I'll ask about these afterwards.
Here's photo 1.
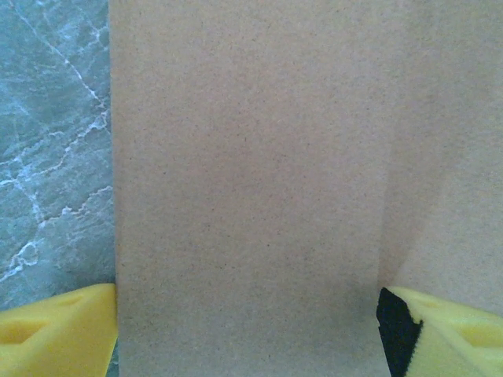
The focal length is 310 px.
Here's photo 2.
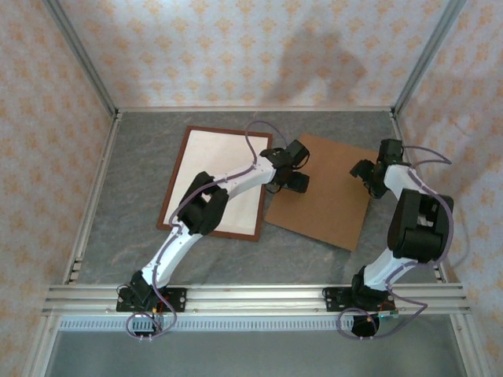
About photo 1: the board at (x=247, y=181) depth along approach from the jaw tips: 0.021 meters
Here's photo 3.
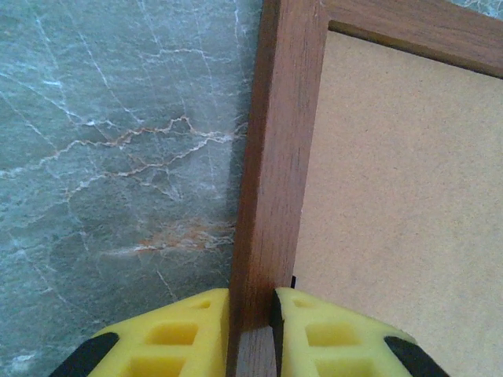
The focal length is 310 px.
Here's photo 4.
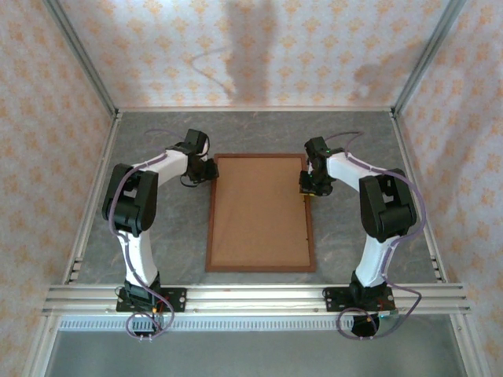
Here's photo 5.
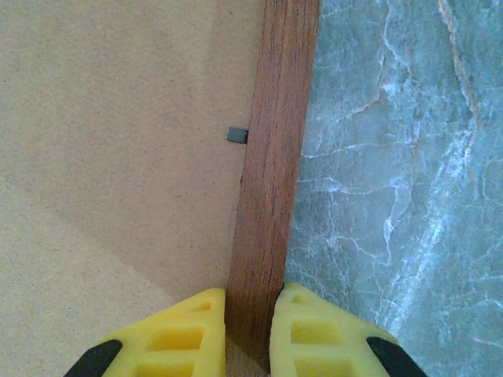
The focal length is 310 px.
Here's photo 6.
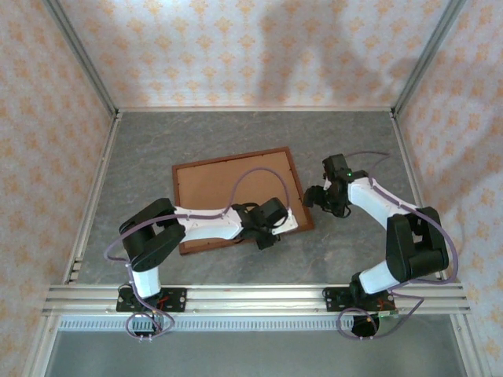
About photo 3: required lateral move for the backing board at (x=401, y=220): right
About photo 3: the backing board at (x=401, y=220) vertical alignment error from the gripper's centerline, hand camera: up 0.009 meters
